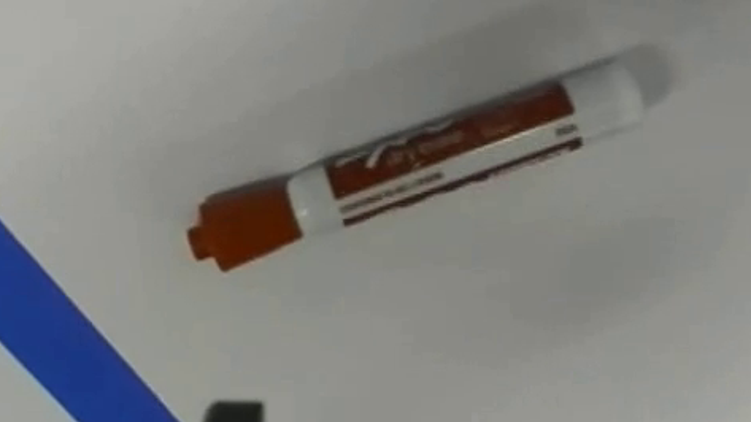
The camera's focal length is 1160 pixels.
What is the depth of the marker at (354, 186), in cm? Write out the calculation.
Actual span ≈ 12.1 cm
Opposite edges: (189, 244), (639, 87)
Apparent span = sqrt((639 - 189)^2 + (244 - 87)^2) = 477 px
Distance from the camera = focal length * actual span / apparent span = 1160 * 12.1 / 477 = 29.4 cm
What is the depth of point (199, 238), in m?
0.298
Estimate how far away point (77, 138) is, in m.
0.287
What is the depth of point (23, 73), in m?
0.275
